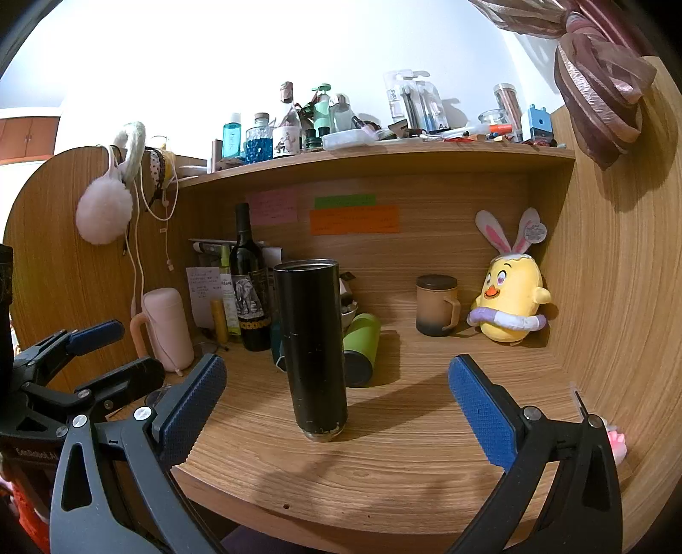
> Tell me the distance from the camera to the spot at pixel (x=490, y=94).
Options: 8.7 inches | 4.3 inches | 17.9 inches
17.9 inches
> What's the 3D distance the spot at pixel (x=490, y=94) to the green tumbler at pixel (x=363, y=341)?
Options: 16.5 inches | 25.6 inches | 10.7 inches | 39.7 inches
25.6 inches
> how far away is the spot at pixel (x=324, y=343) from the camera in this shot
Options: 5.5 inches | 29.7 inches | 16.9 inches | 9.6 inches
9.6 inches
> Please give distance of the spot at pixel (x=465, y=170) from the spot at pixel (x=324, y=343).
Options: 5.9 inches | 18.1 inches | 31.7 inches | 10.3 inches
18.1 inches
